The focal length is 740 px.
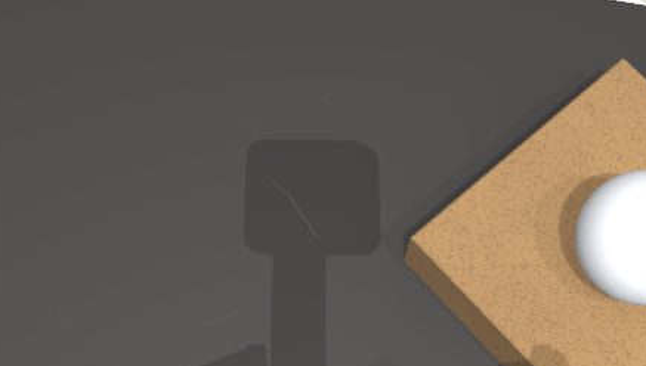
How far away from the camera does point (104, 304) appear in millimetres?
246

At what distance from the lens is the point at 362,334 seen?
24.0 centimetres

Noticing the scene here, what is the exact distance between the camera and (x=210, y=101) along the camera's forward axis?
275 millimetres

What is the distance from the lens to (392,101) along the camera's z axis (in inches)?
10.83

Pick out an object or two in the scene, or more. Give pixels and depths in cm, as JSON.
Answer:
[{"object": "box", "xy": [538, 275], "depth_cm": 22.0}, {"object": "ball", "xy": [645, 238], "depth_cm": 18.6}]

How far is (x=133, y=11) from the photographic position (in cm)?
29.1

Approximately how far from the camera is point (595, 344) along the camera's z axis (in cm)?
21.1

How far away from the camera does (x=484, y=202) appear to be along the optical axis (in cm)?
23.1
